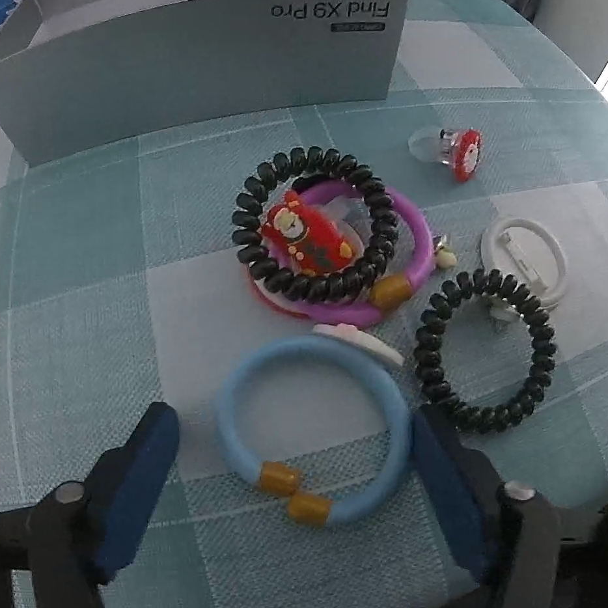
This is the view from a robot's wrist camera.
Q: Please report the distance between the lens and the checked tablecloth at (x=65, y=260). Give it in inches. Use a full sentence.
A: The camera is separated from the checked tablecloth by 5.5 inches.
Q: what length is the red figure charm
Give it in inches. Use a full sentence.
A: From one end to the other, the red figure charm is roughly 1.0 inches.
Q: What distance is the grey phone box from the camera at in inches? Use a full sentence.
A: The grey phone box appears at a camera distance of 5.3 inches.
